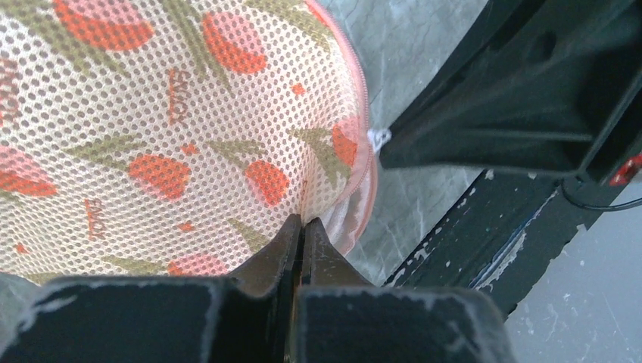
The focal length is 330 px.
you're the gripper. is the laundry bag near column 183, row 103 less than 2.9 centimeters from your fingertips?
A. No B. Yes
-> A.
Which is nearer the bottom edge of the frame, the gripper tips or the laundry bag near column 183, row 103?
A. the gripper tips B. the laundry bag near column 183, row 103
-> A.
